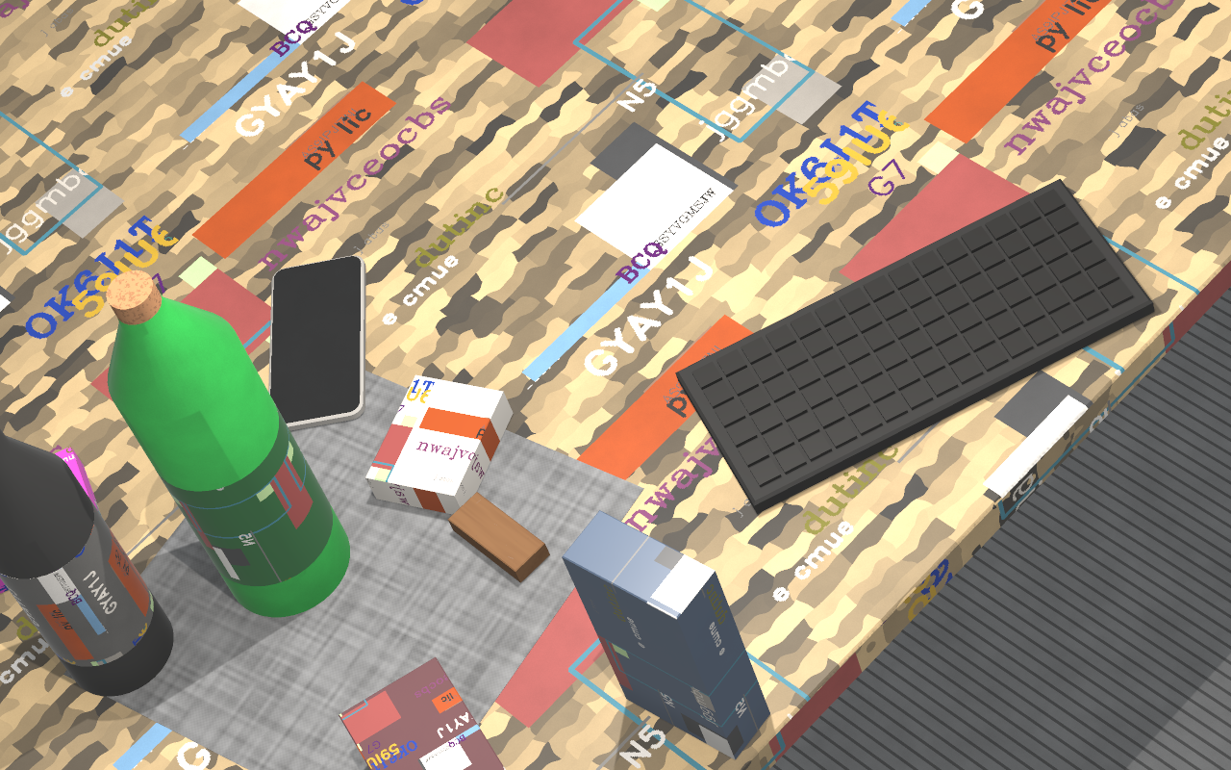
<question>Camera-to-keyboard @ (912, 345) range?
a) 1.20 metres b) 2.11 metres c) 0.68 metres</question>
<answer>b)</answer>
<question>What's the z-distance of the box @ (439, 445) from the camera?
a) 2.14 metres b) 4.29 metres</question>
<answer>a)</answer>
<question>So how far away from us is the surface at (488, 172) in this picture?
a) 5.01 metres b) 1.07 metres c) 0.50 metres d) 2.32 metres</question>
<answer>d)</answer>
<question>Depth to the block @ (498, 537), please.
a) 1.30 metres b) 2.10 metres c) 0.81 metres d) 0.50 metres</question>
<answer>b)</answer>
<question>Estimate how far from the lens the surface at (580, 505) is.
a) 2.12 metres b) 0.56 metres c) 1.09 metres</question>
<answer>a)</answer>
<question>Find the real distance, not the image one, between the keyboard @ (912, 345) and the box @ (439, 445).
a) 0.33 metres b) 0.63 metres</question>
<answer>a)</answer>
